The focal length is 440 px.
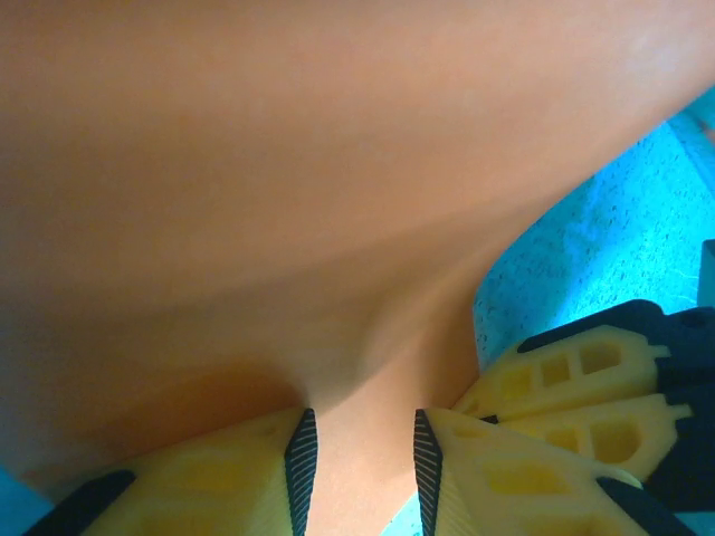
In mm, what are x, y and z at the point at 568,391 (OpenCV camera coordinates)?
(52, 31, 108)

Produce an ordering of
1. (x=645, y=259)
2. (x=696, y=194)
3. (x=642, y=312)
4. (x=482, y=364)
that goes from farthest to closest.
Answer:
(x=696, y=194) > (x=645, y=259) > (x=482, y=364) > (x=642, y=312)

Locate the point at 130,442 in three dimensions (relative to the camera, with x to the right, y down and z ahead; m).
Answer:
(-0.037, 0.029, 0.071)

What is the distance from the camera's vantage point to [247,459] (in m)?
0.067

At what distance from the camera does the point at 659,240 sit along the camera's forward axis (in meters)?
0.213

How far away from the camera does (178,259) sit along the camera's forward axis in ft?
0.213

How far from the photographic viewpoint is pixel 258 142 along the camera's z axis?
69 millimetres

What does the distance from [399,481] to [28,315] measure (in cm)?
10.3

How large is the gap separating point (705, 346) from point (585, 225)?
0.067m

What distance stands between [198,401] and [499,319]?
9.2 centimetres

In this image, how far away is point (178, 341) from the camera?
7.0 cm

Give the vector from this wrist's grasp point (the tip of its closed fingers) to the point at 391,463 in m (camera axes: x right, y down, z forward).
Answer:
(0.008, 0.019, 0.025)

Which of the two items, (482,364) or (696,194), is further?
(696,194)

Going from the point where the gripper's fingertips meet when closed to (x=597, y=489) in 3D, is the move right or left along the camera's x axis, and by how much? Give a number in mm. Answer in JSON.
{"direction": "right", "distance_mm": 31}

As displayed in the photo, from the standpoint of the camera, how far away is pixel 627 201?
0.173 metres

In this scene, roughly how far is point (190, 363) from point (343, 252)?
34 millimetres

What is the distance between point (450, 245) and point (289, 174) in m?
0.047

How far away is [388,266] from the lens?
0.093 meters

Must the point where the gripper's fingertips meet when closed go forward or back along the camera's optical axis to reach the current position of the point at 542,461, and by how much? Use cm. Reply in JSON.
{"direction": "back", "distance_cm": 2.6}

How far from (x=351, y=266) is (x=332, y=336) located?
16mm

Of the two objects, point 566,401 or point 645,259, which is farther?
point 645,259

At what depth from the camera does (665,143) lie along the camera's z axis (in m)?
0.181

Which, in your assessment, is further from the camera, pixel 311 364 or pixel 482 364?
pixel 482 364

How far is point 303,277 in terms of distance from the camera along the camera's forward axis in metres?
0.081

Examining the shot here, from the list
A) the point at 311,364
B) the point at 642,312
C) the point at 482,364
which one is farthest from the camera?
the point at 482,364

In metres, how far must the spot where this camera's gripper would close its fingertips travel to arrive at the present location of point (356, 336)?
0.019

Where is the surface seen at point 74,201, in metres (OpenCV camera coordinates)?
(-0.036, -0.008, 0.054)
